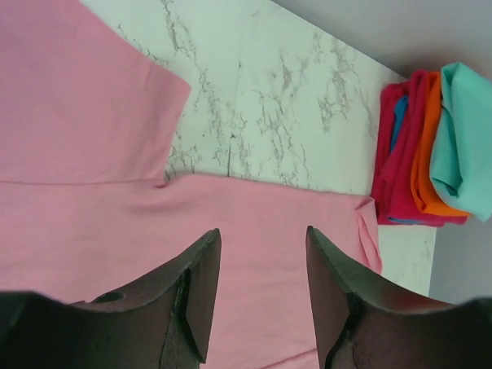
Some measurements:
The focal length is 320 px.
> If the orange t-shirt at (428, 201) is the target, which direction of camera turn would correct the aim, left or right?
Right.
> To centre the pink cloth at (93, 219), which direction would be productive to pan, left or right?
Left.
